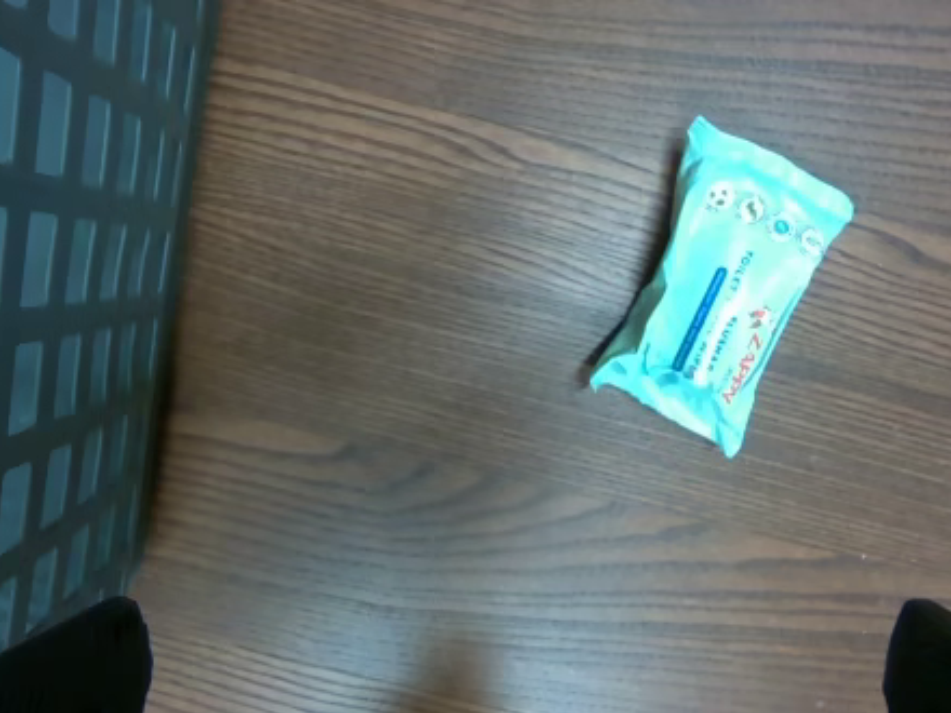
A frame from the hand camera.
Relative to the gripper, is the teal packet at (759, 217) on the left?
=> No
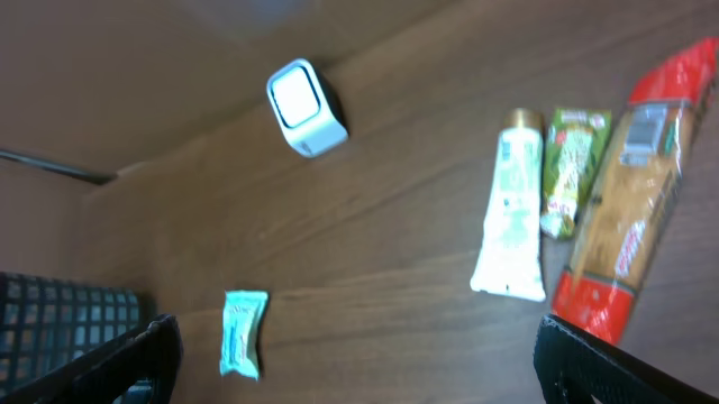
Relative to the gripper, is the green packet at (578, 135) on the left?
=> No
